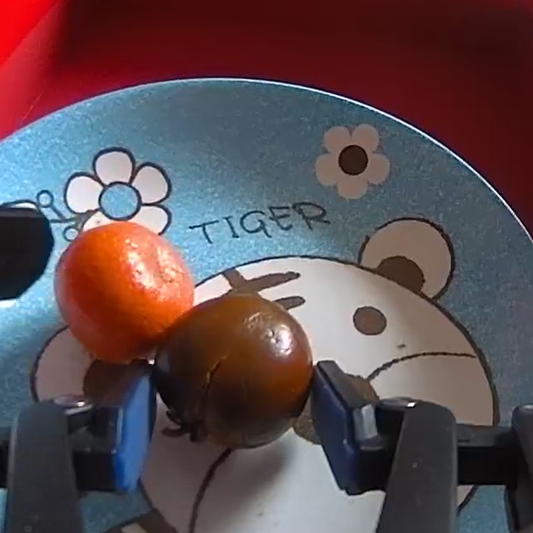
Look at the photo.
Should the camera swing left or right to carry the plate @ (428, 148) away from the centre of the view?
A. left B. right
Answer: A
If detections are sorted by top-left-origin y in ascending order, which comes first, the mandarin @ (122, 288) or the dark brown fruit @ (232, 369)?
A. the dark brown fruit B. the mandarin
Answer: B
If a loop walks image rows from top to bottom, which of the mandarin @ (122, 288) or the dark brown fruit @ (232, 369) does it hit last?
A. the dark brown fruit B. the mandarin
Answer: A
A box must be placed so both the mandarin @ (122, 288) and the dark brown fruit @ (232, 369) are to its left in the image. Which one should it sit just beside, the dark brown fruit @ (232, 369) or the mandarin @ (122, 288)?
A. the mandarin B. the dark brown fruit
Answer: B
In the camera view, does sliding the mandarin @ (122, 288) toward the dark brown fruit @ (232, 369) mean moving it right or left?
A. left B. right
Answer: B
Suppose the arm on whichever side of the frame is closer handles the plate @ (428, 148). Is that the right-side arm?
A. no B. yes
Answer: B
